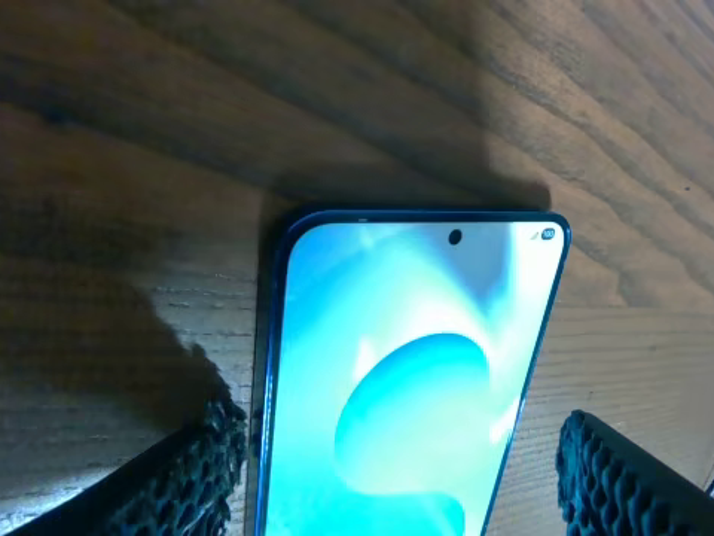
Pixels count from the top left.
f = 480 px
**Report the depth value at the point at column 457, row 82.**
9.6 cm

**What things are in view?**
A phone, a wooden surface and two dark textured gripper fingers.

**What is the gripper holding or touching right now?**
The gripper isn't holding anything; its jaws are open on either side of an object.

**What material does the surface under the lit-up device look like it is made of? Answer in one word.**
Wood

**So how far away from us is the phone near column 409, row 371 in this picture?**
10.7 cm

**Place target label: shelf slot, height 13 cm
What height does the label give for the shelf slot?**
The label gives a height of 13 cm.

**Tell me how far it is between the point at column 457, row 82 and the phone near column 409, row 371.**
6.2 cm

